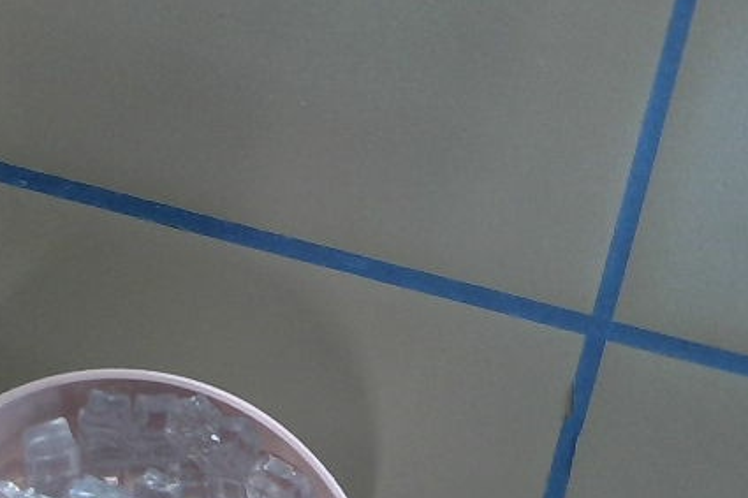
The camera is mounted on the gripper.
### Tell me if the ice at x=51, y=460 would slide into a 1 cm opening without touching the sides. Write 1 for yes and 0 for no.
0

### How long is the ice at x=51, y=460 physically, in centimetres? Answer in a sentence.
I'd put the ice at x=51, y=460 at 3.2 cm.

